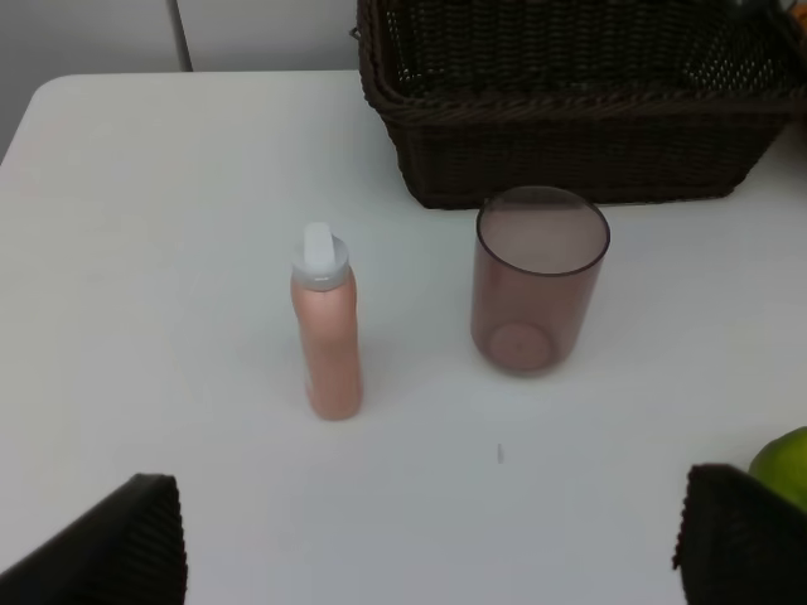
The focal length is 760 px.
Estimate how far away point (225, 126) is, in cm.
62.1
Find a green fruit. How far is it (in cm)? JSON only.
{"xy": [784, 460], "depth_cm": 36.5}
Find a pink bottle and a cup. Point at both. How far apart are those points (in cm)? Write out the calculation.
Pink bottle: at (328, 325), depth ≈ 38.0 cm
Cup: at (539, 279), depth ≈ 38.2 cm
Offset in the image plane ≈ 10.7 cm
Depth offset = 38.2 − 38.0 = 0.2 cm
Straight-line distance = √(offset in the image plane² + depth offset²) = √(10.7² + 0.2²) = 10.7 cm
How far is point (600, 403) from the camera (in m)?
0.45
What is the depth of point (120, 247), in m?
0.53
